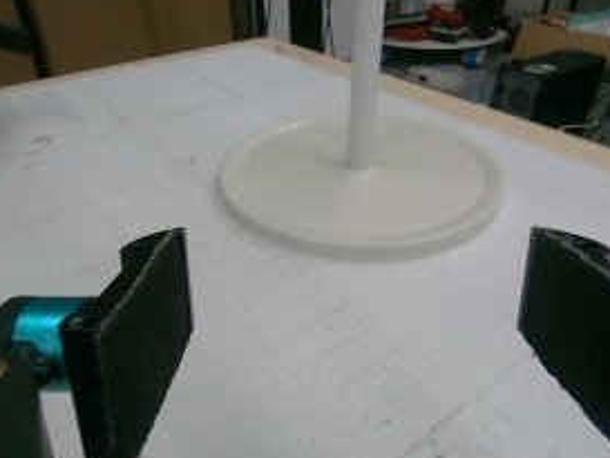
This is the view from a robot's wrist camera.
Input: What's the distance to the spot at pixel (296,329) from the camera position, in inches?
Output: 9.5
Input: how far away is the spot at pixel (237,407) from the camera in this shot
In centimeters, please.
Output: 20.4
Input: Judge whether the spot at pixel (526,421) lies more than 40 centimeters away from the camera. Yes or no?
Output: no
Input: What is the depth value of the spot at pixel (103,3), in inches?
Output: 70.2
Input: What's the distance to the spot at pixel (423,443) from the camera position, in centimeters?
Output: 18.9
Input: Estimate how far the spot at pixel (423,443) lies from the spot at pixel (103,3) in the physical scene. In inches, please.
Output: 78.5
